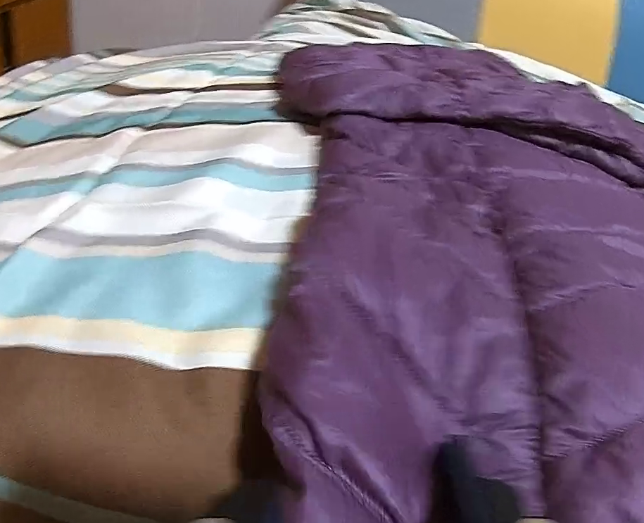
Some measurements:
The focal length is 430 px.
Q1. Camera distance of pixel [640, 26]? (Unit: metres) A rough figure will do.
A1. 0.86

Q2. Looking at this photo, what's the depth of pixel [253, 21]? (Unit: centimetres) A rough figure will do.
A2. 130

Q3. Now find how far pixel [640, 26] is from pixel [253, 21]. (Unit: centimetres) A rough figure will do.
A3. 120

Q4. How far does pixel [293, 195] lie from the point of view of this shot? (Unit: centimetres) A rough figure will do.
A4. 23

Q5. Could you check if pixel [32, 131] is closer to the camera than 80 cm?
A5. Yes.

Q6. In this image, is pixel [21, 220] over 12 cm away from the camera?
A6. Yes.

